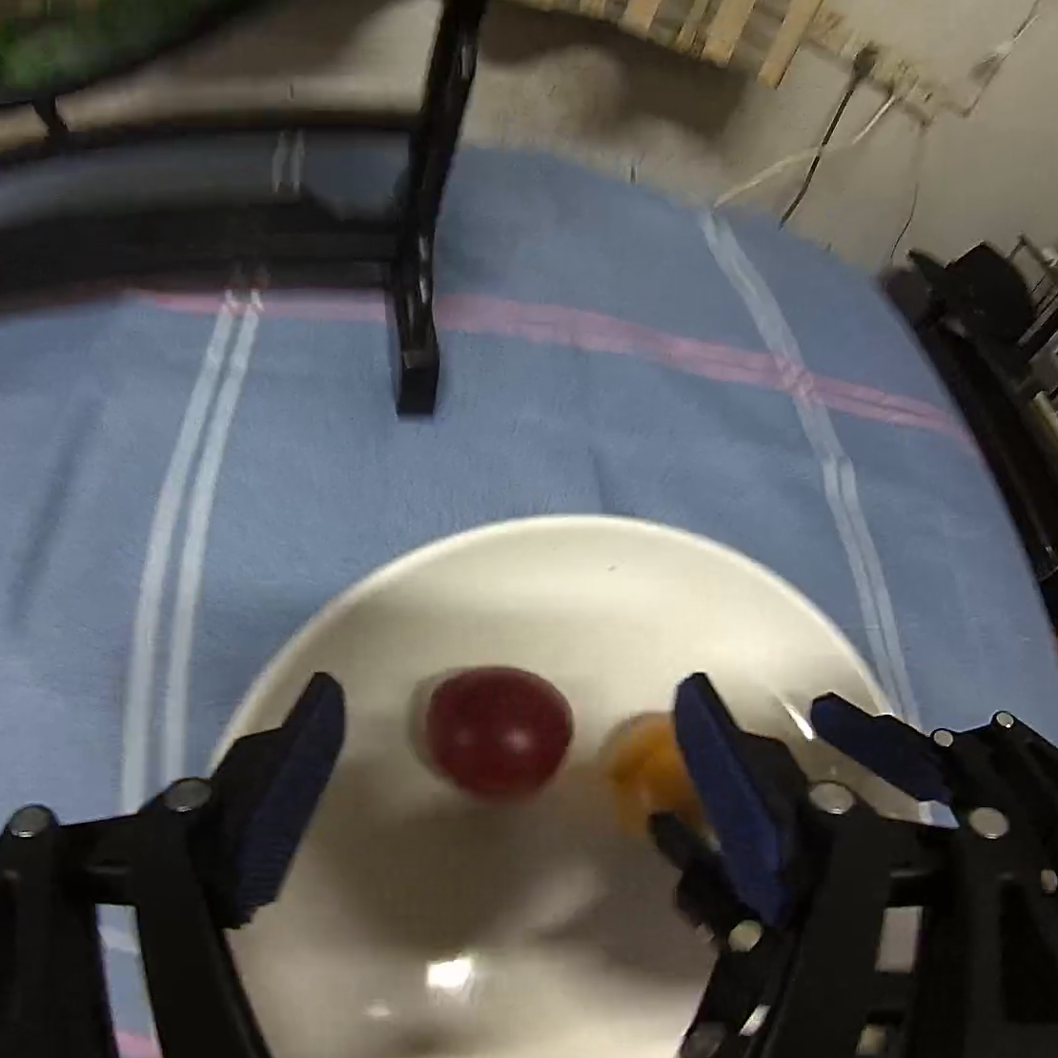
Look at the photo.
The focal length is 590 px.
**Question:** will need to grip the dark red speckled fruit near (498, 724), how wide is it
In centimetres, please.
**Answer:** About 4cm across.

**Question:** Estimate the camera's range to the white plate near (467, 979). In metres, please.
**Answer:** Approximately 0.14m.

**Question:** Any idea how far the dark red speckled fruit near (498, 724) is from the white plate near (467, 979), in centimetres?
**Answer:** Estimated: 9cm.

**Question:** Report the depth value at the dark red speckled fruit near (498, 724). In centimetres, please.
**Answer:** The dark red speckled fruit near (498, 724) sits about 14cm away.

